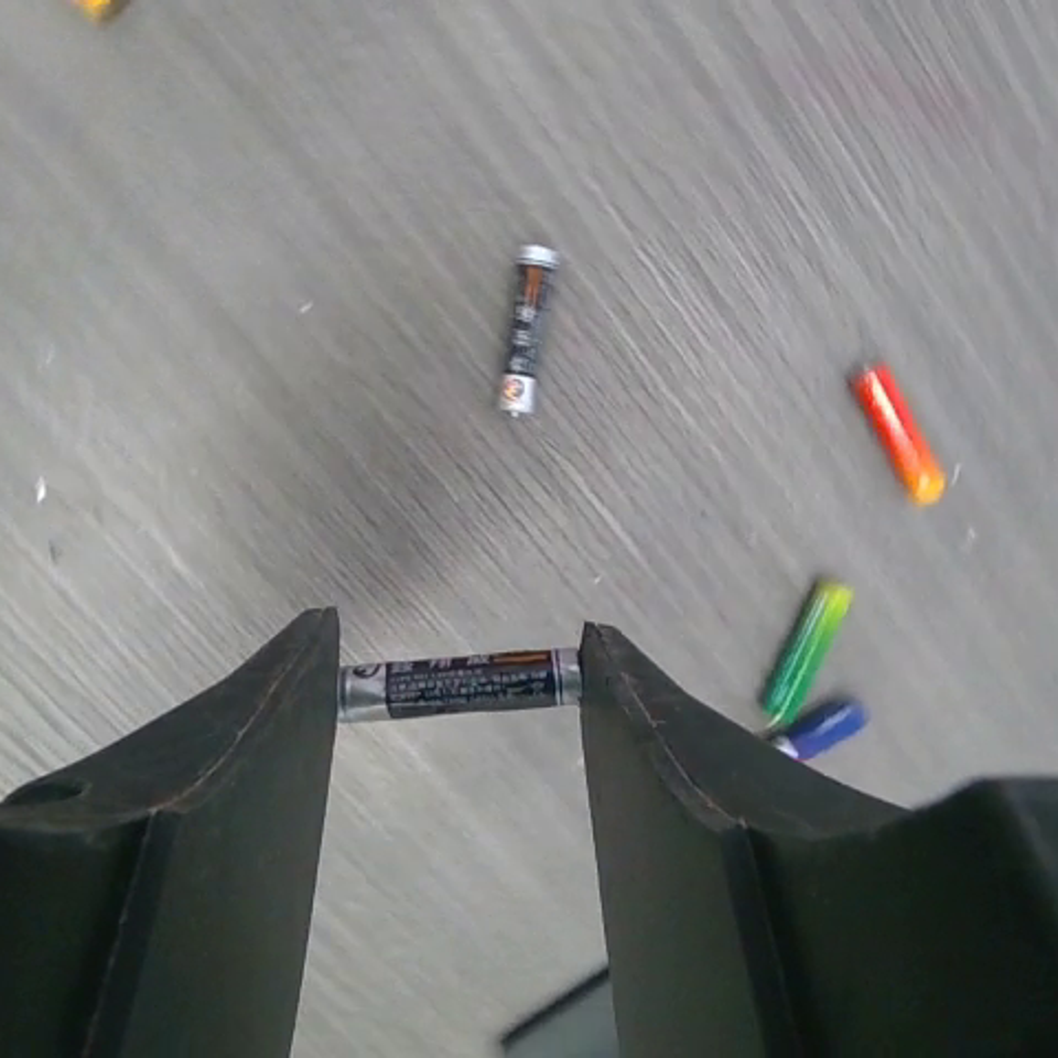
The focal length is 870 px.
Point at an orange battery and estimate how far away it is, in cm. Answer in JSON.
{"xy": [876, 386], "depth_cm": 24.4}
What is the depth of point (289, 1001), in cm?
10.8
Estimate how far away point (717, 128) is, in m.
0.232
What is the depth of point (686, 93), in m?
0.229
